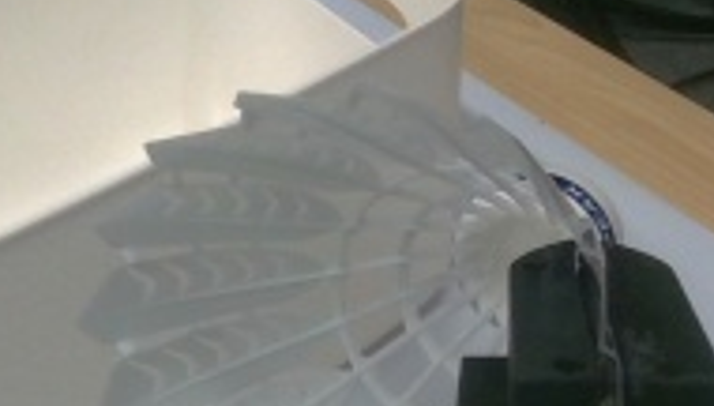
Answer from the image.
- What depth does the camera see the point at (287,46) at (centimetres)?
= 38.4
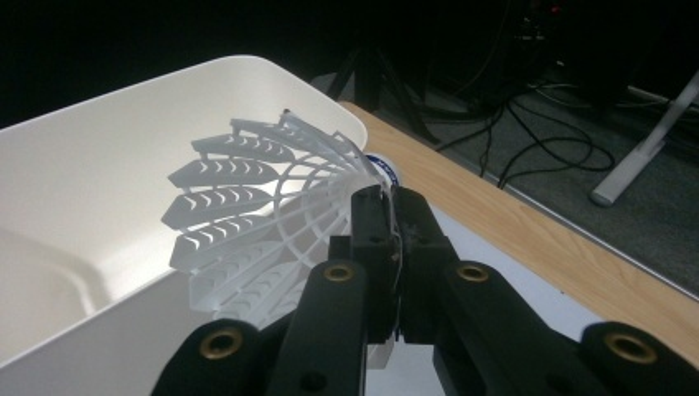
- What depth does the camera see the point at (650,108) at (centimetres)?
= 161.8
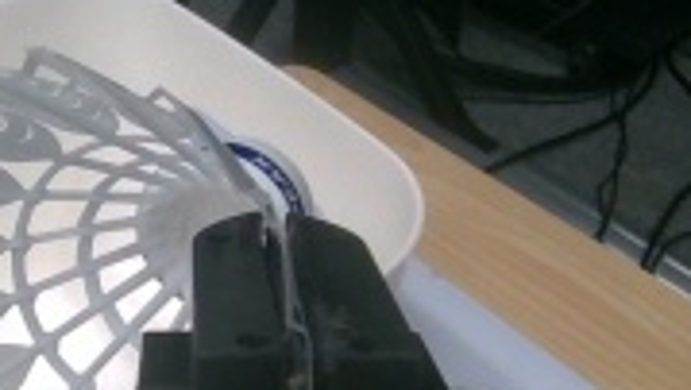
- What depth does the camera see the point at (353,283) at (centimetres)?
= 9.5
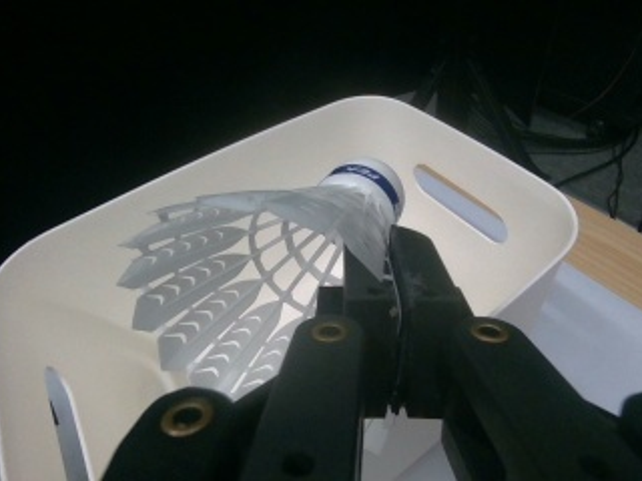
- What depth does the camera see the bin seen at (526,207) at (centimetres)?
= 23.3
